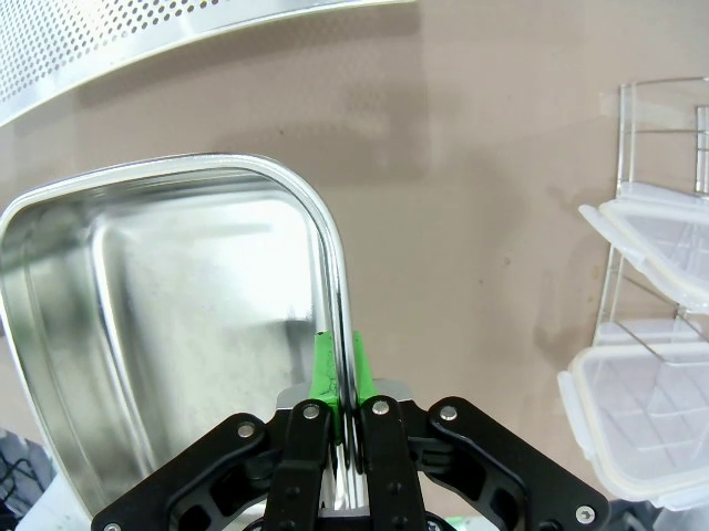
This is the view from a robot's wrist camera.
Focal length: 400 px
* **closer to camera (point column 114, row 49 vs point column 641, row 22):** Point column 641, row 22
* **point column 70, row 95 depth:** 30.2 centimetres
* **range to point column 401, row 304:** 30.5 centimetres
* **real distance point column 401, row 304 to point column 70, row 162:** 34.8 centimetres
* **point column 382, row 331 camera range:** 31.2 centimetres
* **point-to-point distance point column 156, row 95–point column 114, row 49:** 8.0 centimetres
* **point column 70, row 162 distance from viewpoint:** 31.8 centimetres
